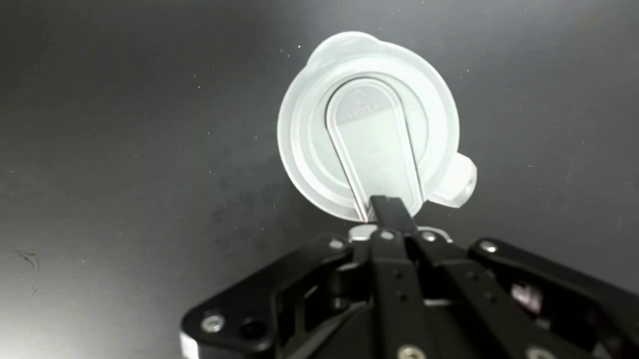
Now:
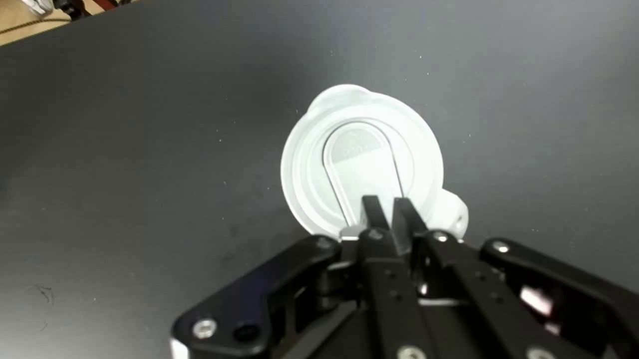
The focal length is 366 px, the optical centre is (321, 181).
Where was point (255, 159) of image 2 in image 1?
[239, 105]
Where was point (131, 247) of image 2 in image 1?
[114, 206]
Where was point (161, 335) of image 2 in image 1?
[158, 293]
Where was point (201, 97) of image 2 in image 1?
[172, 38]
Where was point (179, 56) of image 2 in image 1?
out of view
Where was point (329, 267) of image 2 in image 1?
on the gripper
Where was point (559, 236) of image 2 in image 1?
[557, 169]
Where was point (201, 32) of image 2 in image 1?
out of view
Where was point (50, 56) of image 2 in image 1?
out of view
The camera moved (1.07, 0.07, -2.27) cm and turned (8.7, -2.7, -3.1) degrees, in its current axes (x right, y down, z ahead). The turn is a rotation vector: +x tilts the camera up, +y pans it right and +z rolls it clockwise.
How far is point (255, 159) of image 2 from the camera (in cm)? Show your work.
In image 1: (239, 105)
Lens distortion: small
With the camera's turn undone = (239, 105) rotated by (-8.7, 2.7, 3.1) degrees = (261, 158)
Disparity in x = 261 − 255 = 6 px, too small to triangulate
Depth ≈ 44.4 cm
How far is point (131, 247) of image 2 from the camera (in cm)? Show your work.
In image 1: (114, 206)
Lens distortion: small
With the camera's turn undone = (114, 206) rotated by (-8.7, 2.7, 3.1) degrees = (130, 251)
Disparity in y = 251 − 247 = 4 px, too small to triangulate
Depth ≈ 44.2 cm
